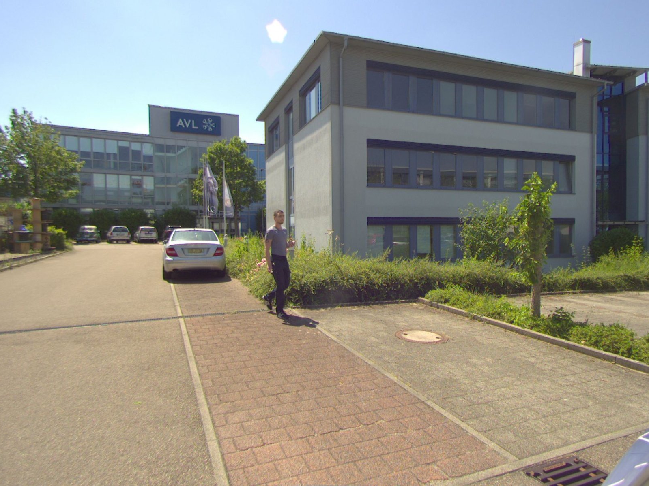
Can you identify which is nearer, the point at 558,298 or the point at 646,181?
the point at 558,298

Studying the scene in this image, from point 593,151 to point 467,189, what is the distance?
8.41m

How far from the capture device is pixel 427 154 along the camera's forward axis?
18024 mm

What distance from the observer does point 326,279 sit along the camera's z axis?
7.93m

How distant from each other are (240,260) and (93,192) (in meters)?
38.1

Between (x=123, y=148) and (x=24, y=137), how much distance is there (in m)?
12.4

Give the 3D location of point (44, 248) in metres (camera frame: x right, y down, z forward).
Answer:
(-15.71, 0.27, 22.79)

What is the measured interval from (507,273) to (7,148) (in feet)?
127

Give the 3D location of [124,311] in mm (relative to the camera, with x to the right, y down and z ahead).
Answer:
(-3468, 1148, 7037)

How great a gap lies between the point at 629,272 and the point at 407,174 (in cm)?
896

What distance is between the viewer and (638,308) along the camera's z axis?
8.31 metres

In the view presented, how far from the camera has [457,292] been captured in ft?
26.1

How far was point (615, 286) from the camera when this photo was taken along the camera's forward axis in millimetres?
11059

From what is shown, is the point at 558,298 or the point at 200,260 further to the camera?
the point at 200,260

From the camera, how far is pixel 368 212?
16.9 meters

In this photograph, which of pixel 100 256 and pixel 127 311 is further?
pixel 100 256

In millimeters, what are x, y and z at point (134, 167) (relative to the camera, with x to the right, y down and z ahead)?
(-21180, -8097, 45161)

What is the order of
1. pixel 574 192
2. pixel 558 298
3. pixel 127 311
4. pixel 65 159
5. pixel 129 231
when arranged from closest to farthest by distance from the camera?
pixel 127 311
pixel 558 298
pixel 574 192
pixel 65 159
pixel 129 231

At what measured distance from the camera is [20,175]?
30857 millimetres

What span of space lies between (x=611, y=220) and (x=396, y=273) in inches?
730

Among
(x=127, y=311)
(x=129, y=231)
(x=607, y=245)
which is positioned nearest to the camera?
(x=127, y=311)

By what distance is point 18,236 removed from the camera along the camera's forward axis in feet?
71.4

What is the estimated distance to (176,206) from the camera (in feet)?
141
